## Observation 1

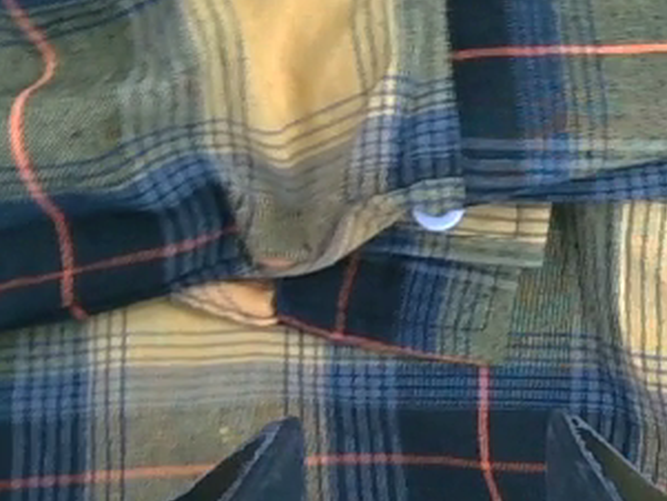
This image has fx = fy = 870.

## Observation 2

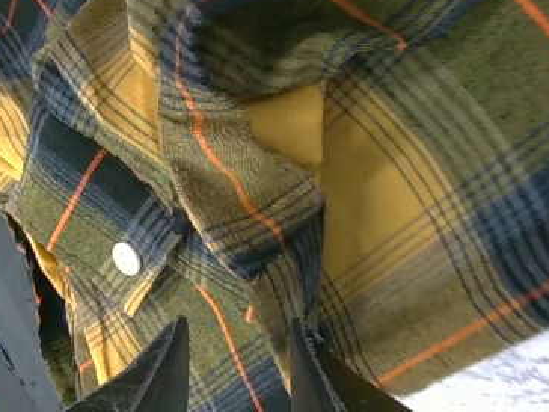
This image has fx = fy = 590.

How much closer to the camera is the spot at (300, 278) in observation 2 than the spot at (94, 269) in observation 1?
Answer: 0.048m
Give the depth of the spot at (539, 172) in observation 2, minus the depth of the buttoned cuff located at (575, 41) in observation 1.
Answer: -0.045m
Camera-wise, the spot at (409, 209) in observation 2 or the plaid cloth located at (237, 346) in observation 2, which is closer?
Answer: the spot at (409, 209) in observation 2
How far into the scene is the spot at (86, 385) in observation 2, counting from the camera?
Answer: 0.242m
